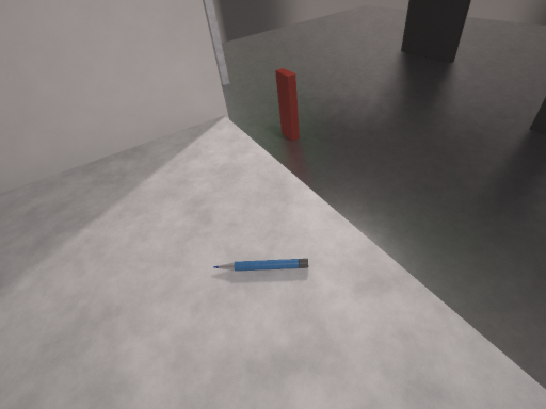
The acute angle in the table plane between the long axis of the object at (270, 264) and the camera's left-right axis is 2 deg.
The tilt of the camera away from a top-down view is 48 deg.
